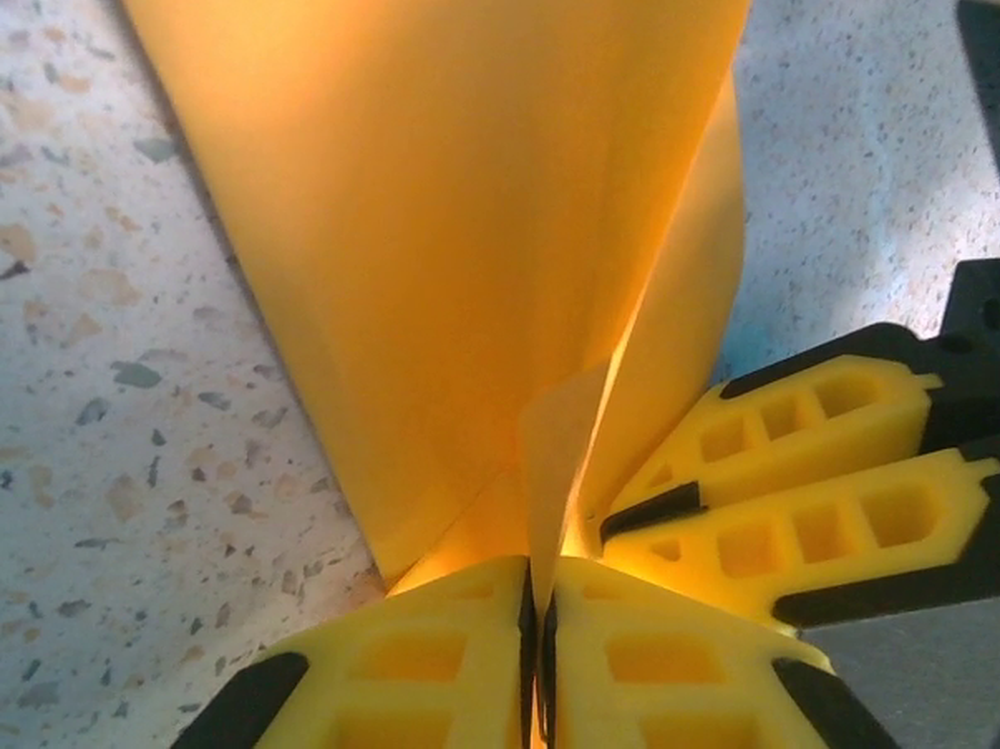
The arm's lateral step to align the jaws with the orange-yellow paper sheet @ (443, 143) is 1.5 cm to the left.
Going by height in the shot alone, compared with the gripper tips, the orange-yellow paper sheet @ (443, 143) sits higher.
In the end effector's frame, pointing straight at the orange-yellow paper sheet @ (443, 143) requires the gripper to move up.
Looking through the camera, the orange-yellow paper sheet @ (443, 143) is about 9.8 cm away.
